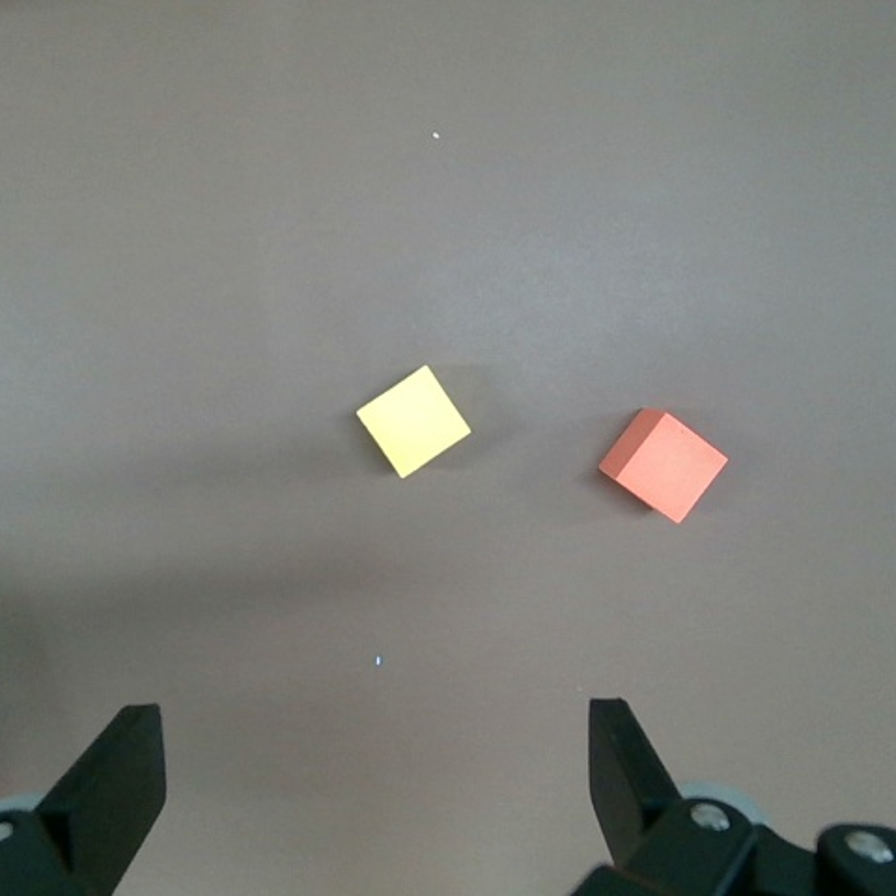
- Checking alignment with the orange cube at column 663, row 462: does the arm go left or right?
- right
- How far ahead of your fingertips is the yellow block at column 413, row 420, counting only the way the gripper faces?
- ~37.3 centimetres
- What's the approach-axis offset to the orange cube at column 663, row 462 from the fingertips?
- ~37.6 centimetres
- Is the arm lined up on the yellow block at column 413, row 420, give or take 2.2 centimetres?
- no
